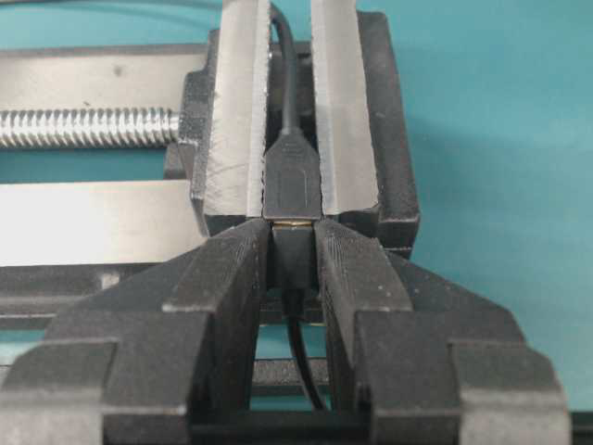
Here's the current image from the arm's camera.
how far away is the spot at pixel (52, 348) from the spot at pixel (460, 111)
In cm, please. Roughly is fine. Just the number. -> 22
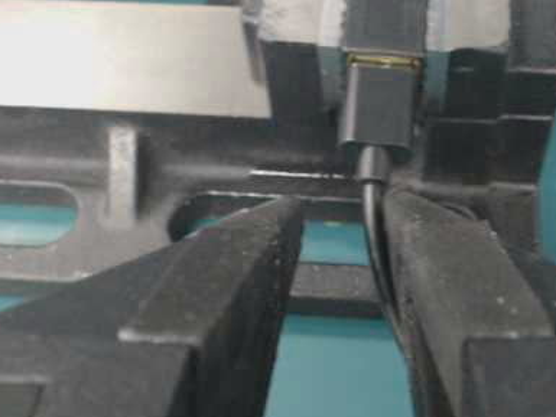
how far away is the spot at pixel (159, 136) from the spot at pixel (494, 322)
In cm, please. Roughly is fine. Just the number. -> 13
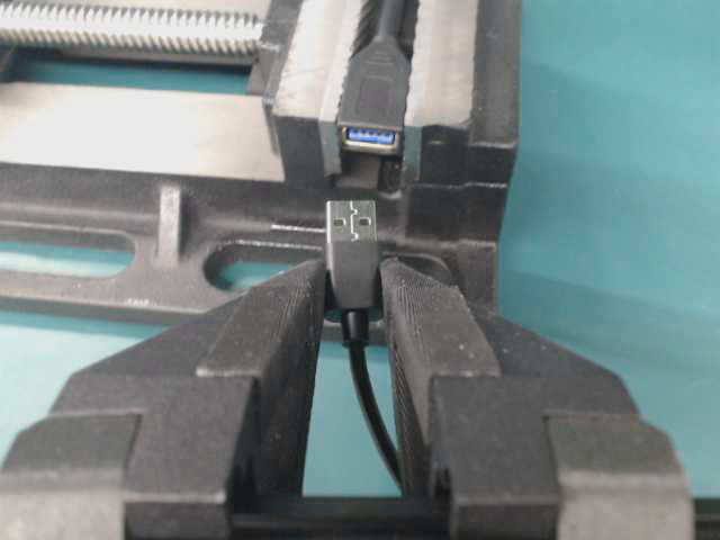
how far away is the fixed female connector near (369, 135) from the spot at pixel (308, 107)
In cm, please. Roughly is fine. Just the number. -> 2
